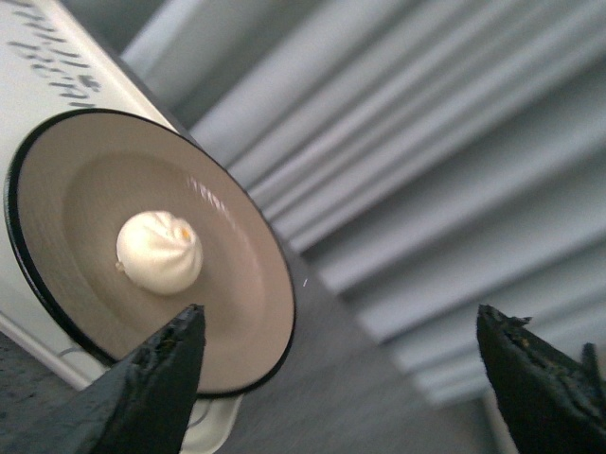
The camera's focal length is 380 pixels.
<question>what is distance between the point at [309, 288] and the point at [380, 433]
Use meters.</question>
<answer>0.191 meters</answer>
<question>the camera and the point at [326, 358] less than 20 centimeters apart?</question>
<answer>No</answer>
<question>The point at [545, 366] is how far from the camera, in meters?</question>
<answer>0.075 meters</answer>
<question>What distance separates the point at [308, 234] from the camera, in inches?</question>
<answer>20.0 inches</answer>
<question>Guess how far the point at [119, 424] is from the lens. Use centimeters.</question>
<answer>6.1 centimeters</answer>
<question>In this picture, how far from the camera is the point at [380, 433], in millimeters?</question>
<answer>433 millimeters</answer>
